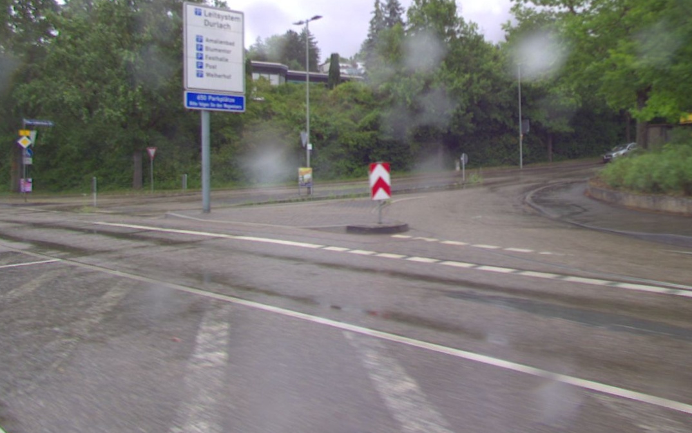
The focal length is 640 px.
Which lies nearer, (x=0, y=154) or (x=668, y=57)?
(x=668, y=57)

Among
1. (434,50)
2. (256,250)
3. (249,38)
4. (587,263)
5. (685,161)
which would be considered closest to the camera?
(587,263)

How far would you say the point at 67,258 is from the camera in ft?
39.7

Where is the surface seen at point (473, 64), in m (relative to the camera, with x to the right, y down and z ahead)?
(10.91, -12.62, 53.31)

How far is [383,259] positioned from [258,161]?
3734cm

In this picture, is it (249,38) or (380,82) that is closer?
(249,38)

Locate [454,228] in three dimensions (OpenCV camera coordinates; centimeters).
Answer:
(254, 27, 1476)

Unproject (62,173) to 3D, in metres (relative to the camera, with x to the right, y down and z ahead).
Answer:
(-20.12, -3.13, 49.10)

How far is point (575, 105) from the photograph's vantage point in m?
48.2

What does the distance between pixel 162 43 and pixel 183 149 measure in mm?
9245

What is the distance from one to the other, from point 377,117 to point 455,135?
597cm

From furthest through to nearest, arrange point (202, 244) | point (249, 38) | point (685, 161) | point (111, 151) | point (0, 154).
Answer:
point (0, 154) > point (111, 151) > point (249, 38) > point (685, 161) > point (202, 244)

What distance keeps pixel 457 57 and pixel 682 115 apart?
26241 millimetres

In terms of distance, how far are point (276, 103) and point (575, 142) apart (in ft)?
86.0

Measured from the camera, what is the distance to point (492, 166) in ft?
169

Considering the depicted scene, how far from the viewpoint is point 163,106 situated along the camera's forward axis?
42277mm

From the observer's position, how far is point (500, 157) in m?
51.8

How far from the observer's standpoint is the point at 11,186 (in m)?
55.0

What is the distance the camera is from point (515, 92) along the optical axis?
50.3 meters

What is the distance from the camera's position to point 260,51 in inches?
785

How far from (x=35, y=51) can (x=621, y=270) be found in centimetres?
5060

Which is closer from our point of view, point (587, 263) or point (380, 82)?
point (587, 263)

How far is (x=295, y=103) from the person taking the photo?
4845cm
